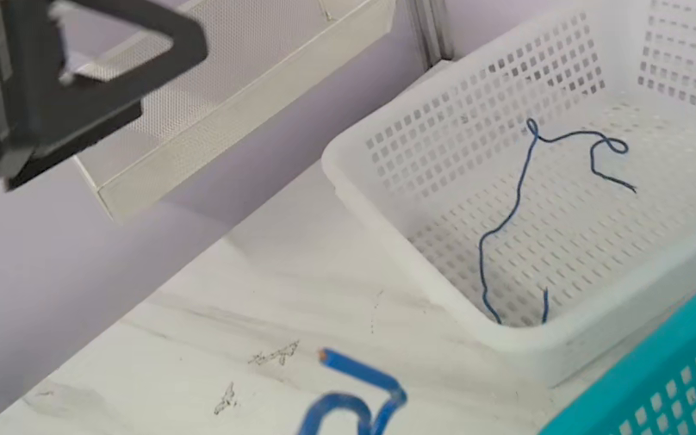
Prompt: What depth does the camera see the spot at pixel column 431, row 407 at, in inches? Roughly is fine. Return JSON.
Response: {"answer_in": 18}

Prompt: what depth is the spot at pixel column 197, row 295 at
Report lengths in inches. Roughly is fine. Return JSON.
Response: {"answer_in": 23}

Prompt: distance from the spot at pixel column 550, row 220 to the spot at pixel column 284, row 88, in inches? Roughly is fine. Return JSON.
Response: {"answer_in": 10}

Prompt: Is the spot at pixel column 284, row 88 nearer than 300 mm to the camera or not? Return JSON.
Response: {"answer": false}

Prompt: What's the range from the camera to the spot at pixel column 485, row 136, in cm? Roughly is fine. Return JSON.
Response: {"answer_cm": 58}

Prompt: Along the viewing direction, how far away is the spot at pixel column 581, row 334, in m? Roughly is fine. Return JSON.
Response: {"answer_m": 0.34}

